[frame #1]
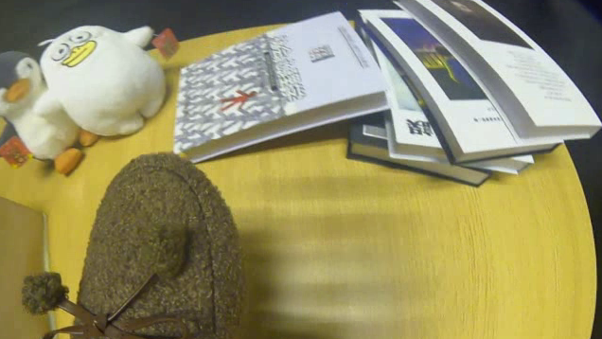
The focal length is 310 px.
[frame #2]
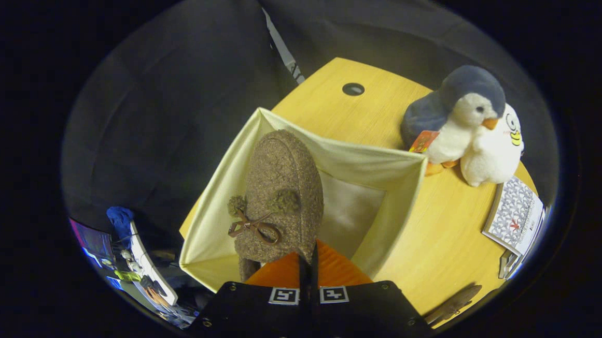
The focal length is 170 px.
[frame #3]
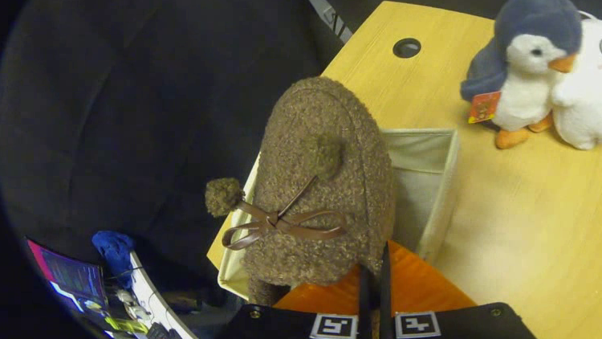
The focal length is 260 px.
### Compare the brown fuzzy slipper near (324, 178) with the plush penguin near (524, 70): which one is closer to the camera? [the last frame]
brown fuzzy slipper

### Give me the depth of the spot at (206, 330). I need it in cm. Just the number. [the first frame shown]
9.9

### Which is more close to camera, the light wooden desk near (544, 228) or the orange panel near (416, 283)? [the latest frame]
orange panel

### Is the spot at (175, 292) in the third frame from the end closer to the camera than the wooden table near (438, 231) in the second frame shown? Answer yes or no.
Yes

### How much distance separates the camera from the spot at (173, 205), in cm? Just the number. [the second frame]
69.4

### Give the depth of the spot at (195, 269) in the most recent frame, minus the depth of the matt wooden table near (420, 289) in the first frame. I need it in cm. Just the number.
78.1

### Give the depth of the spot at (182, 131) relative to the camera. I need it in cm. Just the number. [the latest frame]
73.0

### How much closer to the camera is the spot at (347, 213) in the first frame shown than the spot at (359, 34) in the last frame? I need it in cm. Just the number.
19.3

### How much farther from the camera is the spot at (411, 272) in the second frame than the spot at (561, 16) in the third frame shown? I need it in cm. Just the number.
10.5

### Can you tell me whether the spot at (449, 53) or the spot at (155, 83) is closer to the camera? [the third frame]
spot at (449, 53)

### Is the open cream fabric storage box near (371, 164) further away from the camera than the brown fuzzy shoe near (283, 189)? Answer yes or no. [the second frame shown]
Yes

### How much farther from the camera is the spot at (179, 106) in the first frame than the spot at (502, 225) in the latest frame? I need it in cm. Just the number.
11.0

